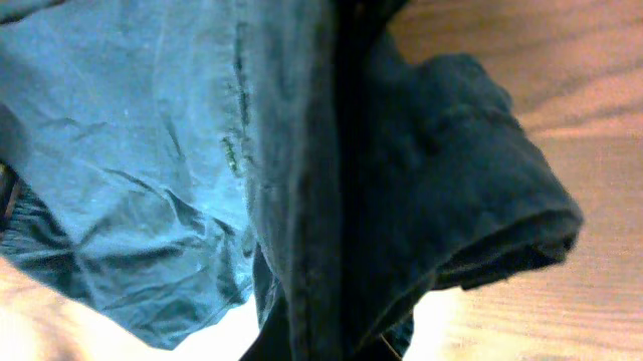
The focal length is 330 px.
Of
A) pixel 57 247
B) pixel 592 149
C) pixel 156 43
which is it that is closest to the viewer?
pixel 592 149

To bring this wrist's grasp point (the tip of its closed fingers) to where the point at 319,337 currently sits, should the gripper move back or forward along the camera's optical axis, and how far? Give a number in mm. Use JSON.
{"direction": "back", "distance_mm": 32}

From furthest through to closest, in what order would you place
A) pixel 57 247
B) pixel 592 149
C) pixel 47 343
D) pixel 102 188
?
1. pixel 47 343
2. pixel 57 247
3. pixel 102 188
4. pixel 592 149

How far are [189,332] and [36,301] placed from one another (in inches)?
10.17

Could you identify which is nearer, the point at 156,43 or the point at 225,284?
the point at 156,43

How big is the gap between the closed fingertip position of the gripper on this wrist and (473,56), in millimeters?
179

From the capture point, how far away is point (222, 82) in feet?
0.790

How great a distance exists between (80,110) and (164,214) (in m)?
0.117

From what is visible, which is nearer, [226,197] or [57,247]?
[226,197]

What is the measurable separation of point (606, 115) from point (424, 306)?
186 millimetres

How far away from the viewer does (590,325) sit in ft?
0.800

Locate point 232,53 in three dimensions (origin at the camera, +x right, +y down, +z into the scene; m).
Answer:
(-0.061, -0.089, 0.231)

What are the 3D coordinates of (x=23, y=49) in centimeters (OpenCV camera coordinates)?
(-25.0, -11.0, 27.5)

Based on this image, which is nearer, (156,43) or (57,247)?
(156,43)

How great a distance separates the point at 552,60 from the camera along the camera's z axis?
0.189 m

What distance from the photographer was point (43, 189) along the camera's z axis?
32.1 centimetres

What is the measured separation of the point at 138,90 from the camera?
26.5cm

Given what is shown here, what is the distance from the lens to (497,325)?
0.264m

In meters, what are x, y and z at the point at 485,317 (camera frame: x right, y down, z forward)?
(0.136, 0.113, 0.263)

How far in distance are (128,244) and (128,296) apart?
0.056m

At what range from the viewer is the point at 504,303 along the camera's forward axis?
0.835 ft

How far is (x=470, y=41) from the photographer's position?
0.644 feet

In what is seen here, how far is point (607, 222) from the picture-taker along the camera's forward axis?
214 millimetres

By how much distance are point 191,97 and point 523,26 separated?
0.751ft

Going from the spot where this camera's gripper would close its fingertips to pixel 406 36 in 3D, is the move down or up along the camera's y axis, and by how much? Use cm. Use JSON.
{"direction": "up", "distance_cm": 12.4}

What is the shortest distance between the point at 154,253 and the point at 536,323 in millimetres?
343

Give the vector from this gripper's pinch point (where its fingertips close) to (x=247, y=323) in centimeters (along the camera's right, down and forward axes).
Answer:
(-7.3, 11.6, 24.3)
